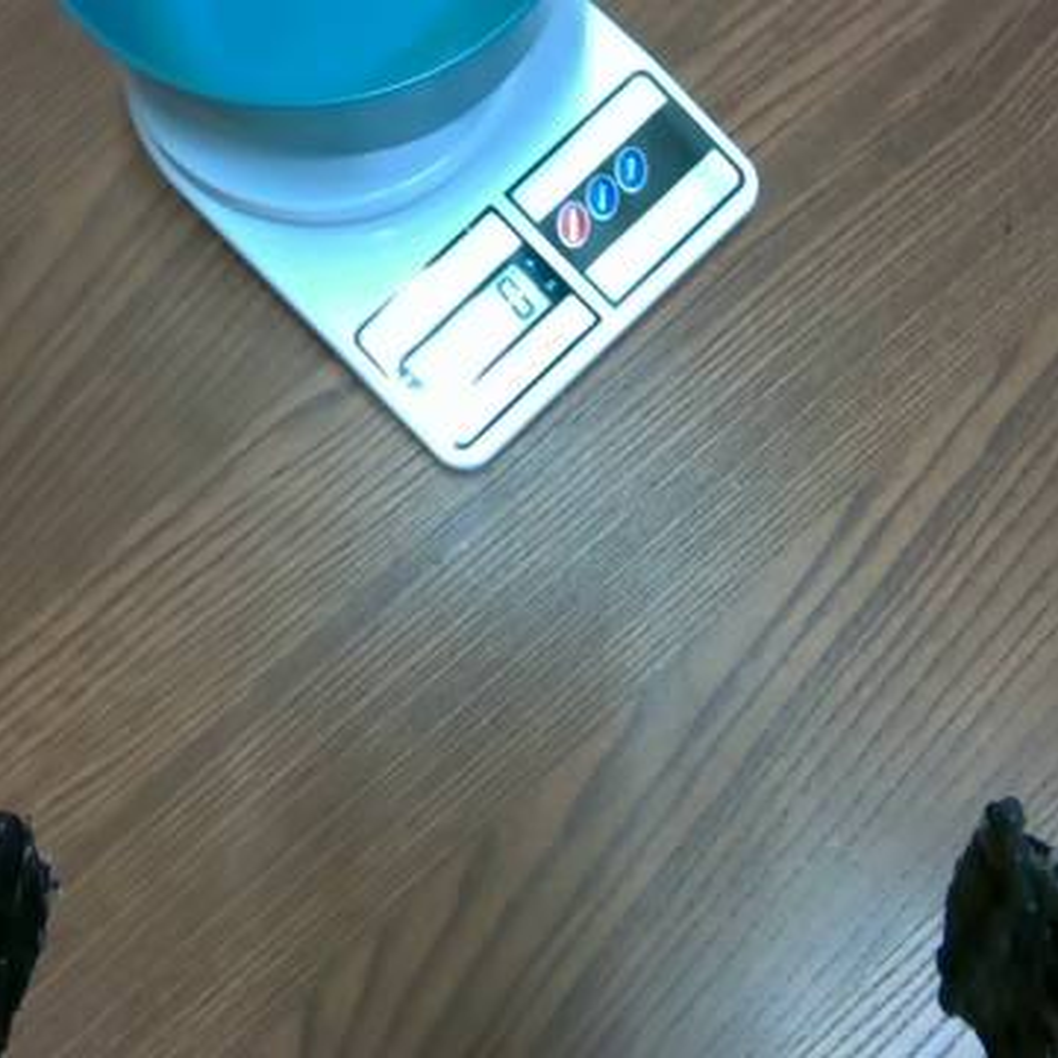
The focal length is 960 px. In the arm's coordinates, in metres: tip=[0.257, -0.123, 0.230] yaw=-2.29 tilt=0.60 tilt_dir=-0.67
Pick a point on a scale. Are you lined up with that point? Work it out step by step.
Scale: pixel (468, 251)
Where the gripper would land if lowered vertically: (528, 726)
Offset right in the image ≈ -0.021 m
Offset up in the image ≈ 0.162 m
Image right, in the arm's axes = (cos(yaw), sin(yaw)) = (cos(-2.29), sin(-2.29)) = (-0.659, -0.752)
Image up, in the arm's axes = (-sin(yaw), cos(yaw)) = (0.752, -0.659)
Move = offset right × image right + offset up × image up = -0.021 × (-0.659, -0.752) + 0.162 × (0.752, -0.659) = (0.136, -0.091) m
Target = tip + move = (0.257, -0.123) + (0.136, -0.091) = (0.393, -0.214) m
Length of the move = √(0.136² + (-0.091)²) = 0.164 m
Lined up (within 0.02 m)? 0.164 ≥ 0.02, so no
